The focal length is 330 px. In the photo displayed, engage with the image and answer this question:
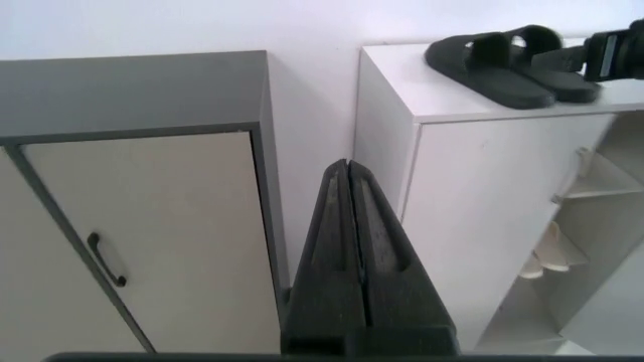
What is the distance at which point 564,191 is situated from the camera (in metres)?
0.456

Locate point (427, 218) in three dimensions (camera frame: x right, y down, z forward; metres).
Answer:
(0.149, 0.046, 0.458)

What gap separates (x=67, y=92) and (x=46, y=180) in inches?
5.09

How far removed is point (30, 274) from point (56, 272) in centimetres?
3.3

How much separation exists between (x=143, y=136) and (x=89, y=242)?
0.562ft

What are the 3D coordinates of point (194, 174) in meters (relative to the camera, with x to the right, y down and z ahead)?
(-0.143, -0.013, 0.368)

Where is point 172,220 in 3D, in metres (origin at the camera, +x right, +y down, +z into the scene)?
(-0.184, 0.043, 0.403)

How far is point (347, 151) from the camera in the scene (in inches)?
27.39

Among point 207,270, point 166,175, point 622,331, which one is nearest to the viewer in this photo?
point 166,175

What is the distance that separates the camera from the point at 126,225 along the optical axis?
39.8 centimetres

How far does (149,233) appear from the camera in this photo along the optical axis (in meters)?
0.410

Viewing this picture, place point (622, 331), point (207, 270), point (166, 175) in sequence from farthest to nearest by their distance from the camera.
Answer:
point (622, 331), point (207, 270), point (166, 175)

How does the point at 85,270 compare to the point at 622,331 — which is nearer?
the point at 85,270

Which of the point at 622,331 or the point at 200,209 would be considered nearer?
the point at 200,209

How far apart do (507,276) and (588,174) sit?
0.817ft

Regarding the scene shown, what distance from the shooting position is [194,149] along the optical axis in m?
0.349

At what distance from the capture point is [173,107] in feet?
1.215

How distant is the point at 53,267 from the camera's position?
0.425 m

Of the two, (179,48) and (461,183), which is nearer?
(461,183)

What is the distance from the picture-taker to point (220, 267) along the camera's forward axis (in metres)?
0.466

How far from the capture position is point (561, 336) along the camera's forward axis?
768 millimetres

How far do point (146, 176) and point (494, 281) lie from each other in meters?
0.579

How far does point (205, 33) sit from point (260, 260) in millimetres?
371
